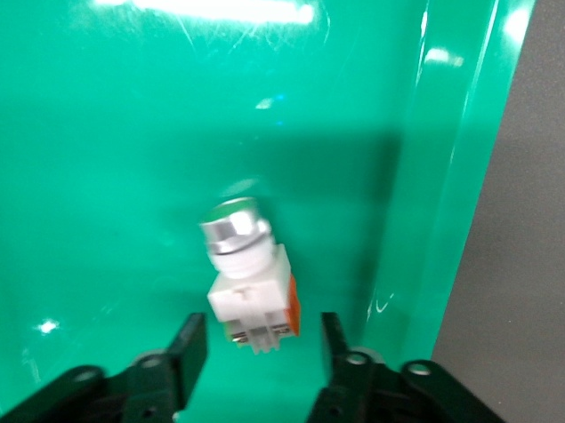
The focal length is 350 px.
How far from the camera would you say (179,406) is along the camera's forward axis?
0.399 ft

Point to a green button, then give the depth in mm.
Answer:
(247,274), 142 mm

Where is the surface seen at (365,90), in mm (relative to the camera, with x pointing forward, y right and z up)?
(144, 35, 51)

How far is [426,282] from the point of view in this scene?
0.14m

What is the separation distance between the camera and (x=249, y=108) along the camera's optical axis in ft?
0.48

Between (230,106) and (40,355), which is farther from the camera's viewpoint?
(40,355)

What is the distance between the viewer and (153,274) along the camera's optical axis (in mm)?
177

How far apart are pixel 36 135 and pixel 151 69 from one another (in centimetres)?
6.2

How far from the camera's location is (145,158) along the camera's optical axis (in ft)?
0.51

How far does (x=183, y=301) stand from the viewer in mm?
183

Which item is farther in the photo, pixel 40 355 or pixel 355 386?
pixel 40 355

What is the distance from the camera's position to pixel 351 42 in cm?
13.8

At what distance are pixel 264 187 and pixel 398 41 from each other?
8.2cm

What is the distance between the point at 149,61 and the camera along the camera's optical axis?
0.14 metres

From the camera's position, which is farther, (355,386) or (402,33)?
(402,33)

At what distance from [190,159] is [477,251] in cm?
14.6

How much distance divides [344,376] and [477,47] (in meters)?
0.12

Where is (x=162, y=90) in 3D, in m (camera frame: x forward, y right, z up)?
(0.146, -0.051, 0.051)
